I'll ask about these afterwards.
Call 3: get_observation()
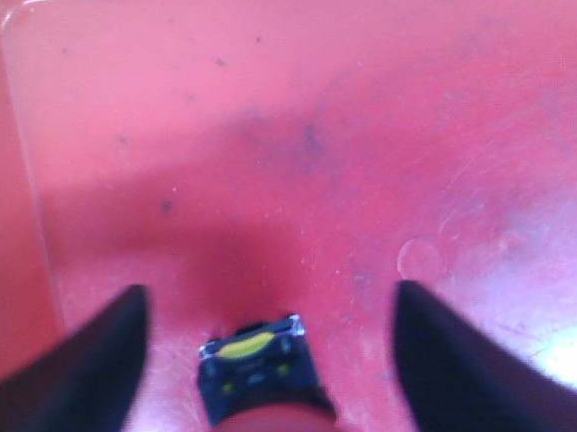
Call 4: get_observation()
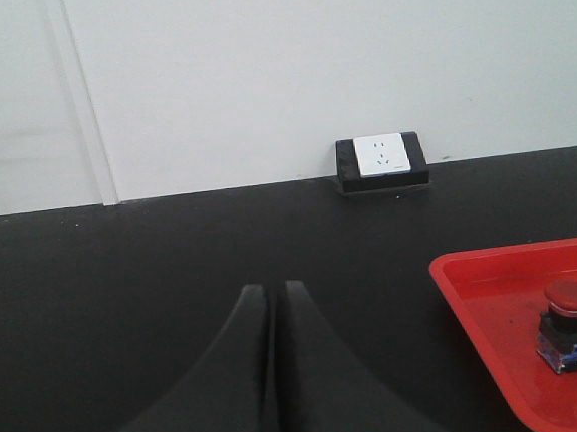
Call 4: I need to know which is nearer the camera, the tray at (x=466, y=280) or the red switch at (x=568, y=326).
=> The red switch.
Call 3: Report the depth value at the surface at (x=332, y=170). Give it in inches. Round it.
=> About 7 inches.
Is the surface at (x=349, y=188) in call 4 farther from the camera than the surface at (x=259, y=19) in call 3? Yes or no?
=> Yes.
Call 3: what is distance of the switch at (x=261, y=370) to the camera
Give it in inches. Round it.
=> About 6 inches.
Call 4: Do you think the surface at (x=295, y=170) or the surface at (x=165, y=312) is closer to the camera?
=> The surface at (x=165, y=312).
